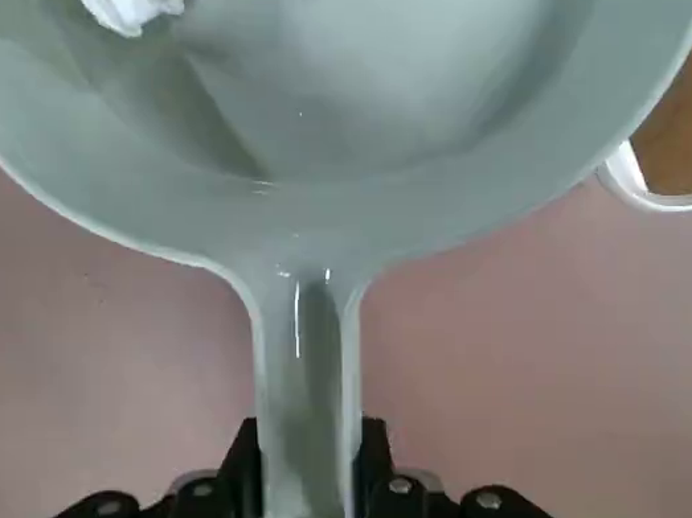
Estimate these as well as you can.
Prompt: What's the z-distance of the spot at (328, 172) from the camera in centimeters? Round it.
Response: Approximately 18 cm.

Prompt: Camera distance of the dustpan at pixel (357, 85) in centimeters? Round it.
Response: Around 17 cm.

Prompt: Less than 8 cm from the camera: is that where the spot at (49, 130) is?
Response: No

